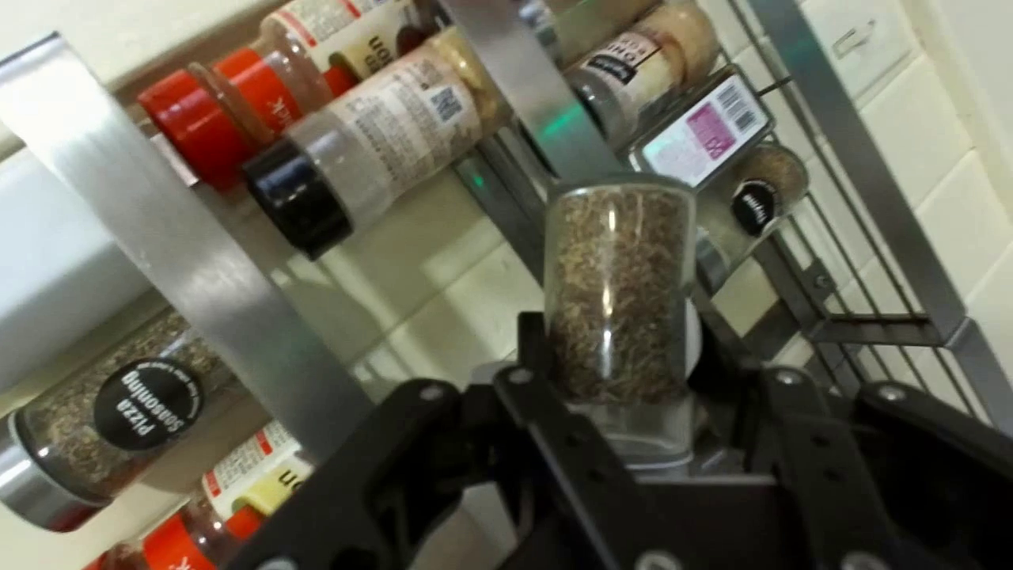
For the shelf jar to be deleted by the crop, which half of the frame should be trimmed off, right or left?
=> Left
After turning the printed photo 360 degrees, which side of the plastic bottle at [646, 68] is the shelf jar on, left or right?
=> Left
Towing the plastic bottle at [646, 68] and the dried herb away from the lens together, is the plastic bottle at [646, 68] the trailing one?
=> No
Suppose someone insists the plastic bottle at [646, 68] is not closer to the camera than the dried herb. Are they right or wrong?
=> Right
